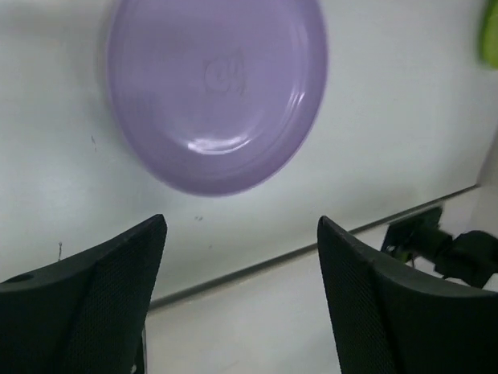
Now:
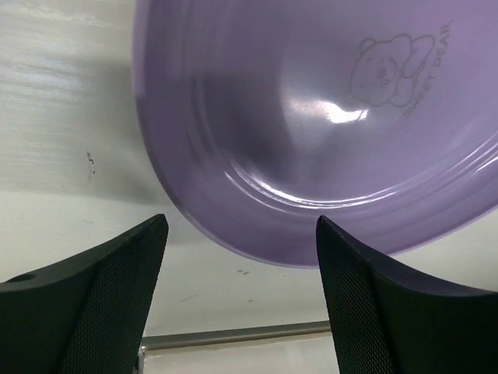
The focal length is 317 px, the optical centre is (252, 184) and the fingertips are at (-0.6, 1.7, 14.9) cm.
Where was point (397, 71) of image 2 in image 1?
[225, 74]
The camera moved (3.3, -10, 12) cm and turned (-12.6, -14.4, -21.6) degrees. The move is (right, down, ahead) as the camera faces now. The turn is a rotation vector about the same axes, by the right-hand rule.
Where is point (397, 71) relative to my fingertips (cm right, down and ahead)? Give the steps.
In image 1: (225, 74)
Lens distortion: small
Corrected for the turn = (225, 74) rotated by (12.6, 14.4, 21.6) degrees = (368, -2)
Shift in y = -2 - 71 = -73 px
Pixels from centre = -2 - 184 = -186 px
Depth = (focal length * move down - pixels from centre * move ahead) / shift = (317 * (-10) - (-186) * 12) / (-73) = (-3170 - (-2232)) / (-73) = -938 / (-73) = 12.8 cm
Right of the camera = (x - centre x) * depth / focal length = (397 - 252) * 12.8 / 317 = 5.9 cm
Down from the camera = (y - centre y) * depth / focal length = (71 - 184) * 12.8 / 317 = -4.6 cm
From the fingertips = (right, down, depth) - fingertips = (5.9, -4.6, 12.8) - (-0.6, 1.7, 14.9) = (6.5, -6.3, -2.1) cm
Between the fingers? no
